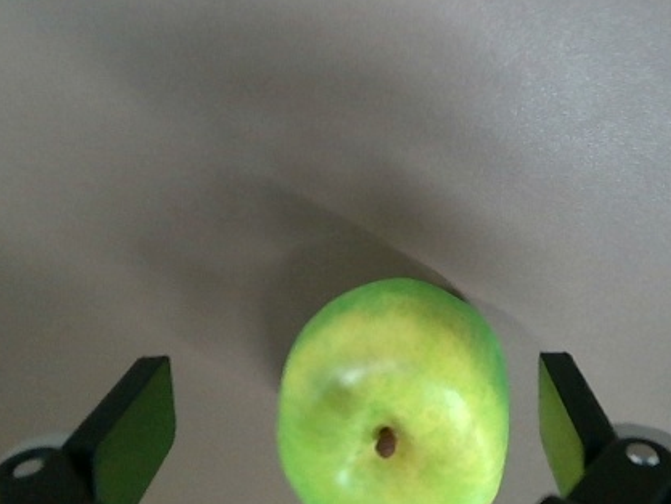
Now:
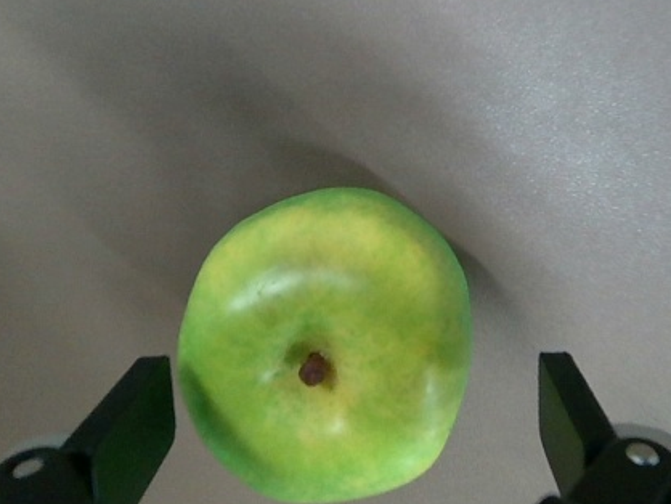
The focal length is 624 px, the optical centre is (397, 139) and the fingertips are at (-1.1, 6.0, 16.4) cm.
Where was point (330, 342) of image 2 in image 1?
[395, 421]
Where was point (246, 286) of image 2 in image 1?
[322, 388]
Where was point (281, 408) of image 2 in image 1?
[366, 478]
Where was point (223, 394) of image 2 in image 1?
[320, 474]
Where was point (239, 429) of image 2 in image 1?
[338, 500]
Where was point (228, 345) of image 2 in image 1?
[317, 437]
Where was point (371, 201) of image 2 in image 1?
[406, 296]
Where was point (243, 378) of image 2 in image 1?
[333, 460]
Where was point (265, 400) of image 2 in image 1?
[353, 474]
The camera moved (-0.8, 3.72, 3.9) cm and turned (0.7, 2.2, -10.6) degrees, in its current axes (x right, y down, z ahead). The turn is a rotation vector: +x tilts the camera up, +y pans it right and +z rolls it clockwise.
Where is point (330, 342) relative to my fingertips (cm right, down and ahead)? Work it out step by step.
In image 1: (395, 421)
Lens distortion: small
Without the rotation = (395, 421) rotated by (-0.7, -2.2, 10.6) degrees = (318, 423)
Parallax in y = 423 - 342 = 81 px
Pixels from centre = 423 - 139 = 284 px
Depth = (focal length · move down - pixels from centre · move ahead) / parallax = (624 · 3.72 - 284 · 3.9) / 81 = (2321.28 - 1107.6) / 81 = 1213.68 / 81 = 15.0 cm
Right of the camera = (x - centre x) · depth / focal length = (330 - 397) · 15.0 / 624 = -1.6 cm
Down from the camera = (y - centre y) · depth / focal length = (342 - 139) · 15.0 / 624 = 4.9 cm
From the fingertips = (right, down, depth) - fingertips = (-1.6, 4.9, 15.0) - (-1.1, 6.0, 16.4) = (-0.5, -1.1, -1.4) cm
Would closing now pinch that exact spot? maybe
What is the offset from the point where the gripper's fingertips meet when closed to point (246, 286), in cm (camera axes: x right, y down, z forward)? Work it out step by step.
In image 1: (322, 388)
Lens distortion: small
Without the rotation = (322, 388) rotated by (-0.7, -2.2, 10.6) degrees = (251, 378)
Parallax in y = 378 - 286 = 92 px
Pixels from centre = 378 - 139 = 239 px
Depth = (focal length · move down - pixels from centre · move ahead) / parallax = (624 · 3.72 - 239 · 3.9) / 92 = (2321.28 - 932.1) / 92 = 1389.18 / 92 = 15.1 cm
Right of the camera = (x - centre x) · depth / focal length = (246 - 397) · 15.1 / 624 = -3.7 cm
Down from the camera = (y - centre y) · depth / focal length = (286 - 139) · 15.1 / 624 = 3.6 cm
From the fingertips = (right, down, depth) - fingertips = (-3.7, 3.6, 15.1) - (-1.1, 6.0, 16.4) = (-2.6, -2.4, -1.3) cm
Would closing now pinch that exact spot? no
